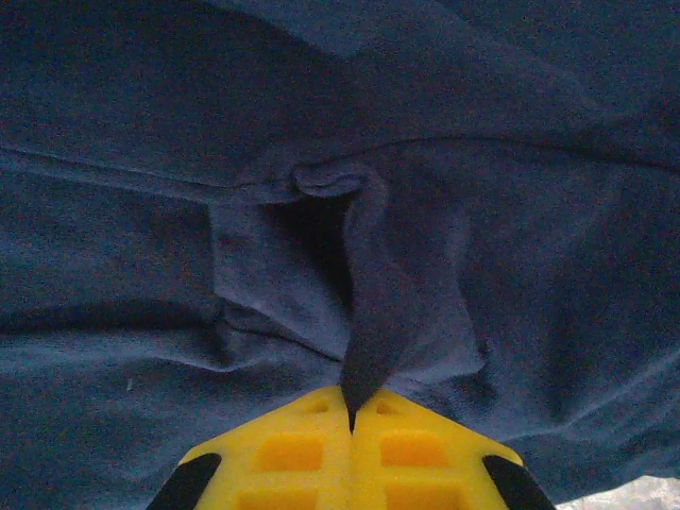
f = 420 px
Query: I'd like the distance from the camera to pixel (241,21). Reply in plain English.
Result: Maybe 0.103 metres.
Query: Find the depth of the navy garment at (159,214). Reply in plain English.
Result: 0.118 metres or so.
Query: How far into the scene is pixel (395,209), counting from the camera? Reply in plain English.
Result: Estimated at 0.135 metres.
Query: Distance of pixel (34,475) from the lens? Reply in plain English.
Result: Pixel (34,475) sits about 0.128 metres away.
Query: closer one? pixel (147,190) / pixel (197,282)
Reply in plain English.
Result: Looks like pixel (147,190).
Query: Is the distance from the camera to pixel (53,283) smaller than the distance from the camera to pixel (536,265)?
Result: yes
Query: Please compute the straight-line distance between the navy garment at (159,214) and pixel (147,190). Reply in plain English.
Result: 0.013 metres
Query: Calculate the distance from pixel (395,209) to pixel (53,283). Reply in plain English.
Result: Looks like 0.102 metres.
